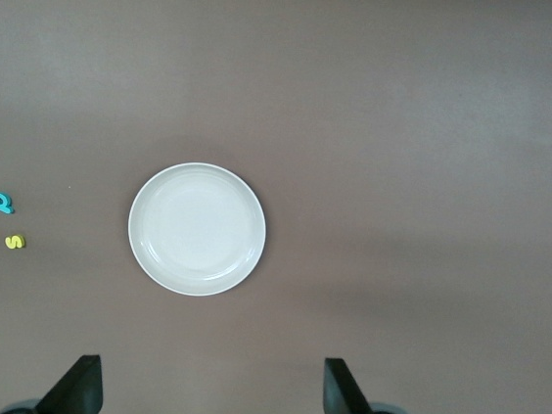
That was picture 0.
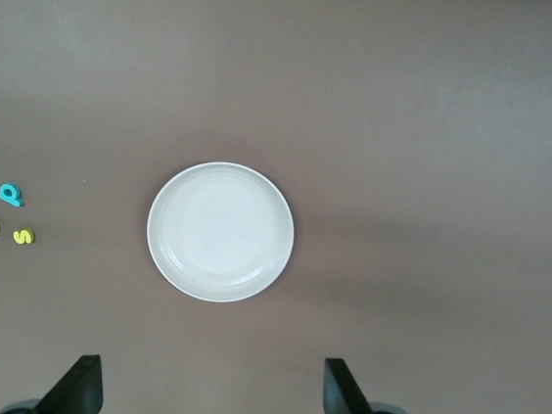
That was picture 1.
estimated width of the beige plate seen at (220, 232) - 7.9 in
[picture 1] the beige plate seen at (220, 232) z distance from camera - 21.1 in
